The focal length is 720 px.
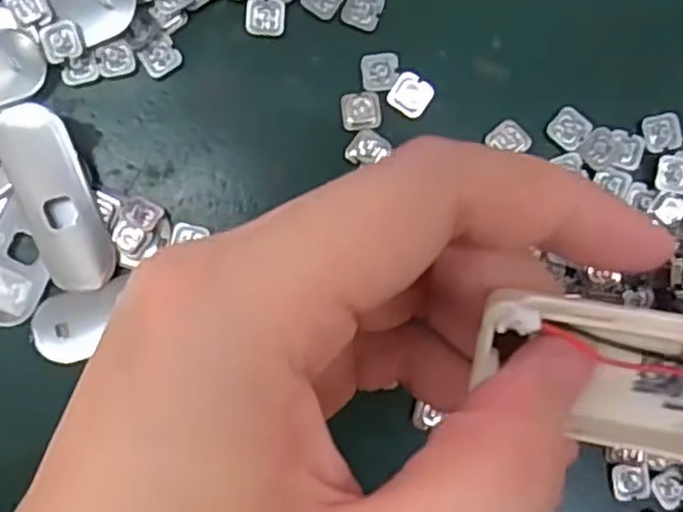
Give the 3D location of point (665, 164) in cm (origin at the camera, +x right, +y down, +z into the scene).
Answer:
(8.9, -2.5, 20.0)

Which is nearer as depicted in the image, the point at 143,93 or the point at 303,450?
the point at 303,450

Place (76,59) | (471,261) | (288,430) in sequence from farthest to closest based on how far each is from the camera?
(76,59) > (471,261) > (288,430)

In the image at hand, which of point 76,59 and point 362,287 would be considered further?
point 76,59

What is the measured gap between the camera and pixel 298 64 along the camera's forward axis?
19.9cm

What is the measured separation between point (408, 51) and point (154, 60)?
7.0 cm

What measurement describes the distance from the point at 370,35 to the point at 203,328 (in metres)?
0.128

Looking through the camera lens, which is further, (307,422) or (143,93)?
(143,93)

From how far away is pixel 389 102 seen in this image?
19.8 centimetres

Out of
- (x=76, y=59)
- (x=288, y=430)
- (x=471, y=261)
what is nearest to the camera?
(x=288, y=430)

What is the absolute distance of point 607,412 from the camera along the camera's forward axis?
0.127m

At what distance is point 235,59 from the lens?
0.651 ft

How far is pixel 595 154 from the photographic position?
0.655 feet

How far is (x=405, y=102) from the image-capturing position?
0.198 meters

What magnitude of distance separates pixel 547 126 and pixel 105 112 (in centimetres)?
12.2

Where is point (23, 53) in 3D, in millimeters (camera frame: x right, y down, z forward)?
(-84, -54, 190)

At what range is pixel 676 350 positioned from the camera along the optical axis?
4.83 inches

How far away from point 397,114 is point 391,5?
30mm

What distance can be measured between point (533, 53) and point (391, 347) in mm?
106

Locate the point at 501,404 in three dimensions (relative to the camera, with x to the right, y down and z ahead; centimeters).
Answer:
(2.4, 2.2, 10.9)

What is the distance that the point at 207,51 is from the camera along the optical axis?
198 millimetres

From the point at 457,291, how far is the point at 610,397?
0.107 ft

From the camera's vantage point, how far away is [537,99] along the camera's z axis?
0.202 metres
